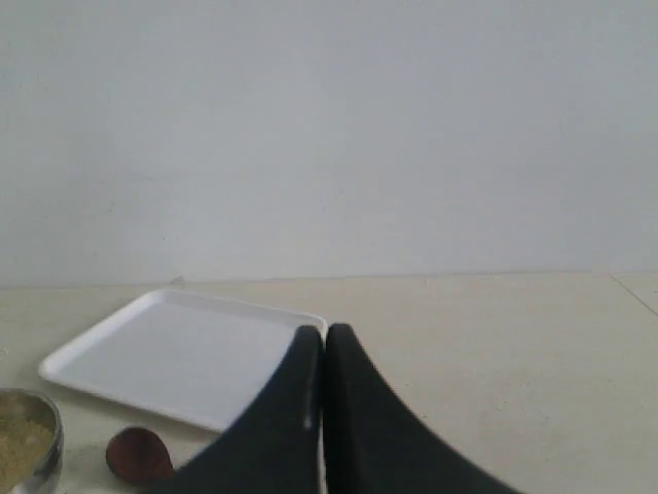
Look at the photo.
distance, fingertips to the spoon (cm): 35
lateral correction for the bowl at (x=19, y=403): left
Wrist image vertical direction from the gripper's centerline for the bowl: down
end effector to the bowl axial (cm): 22
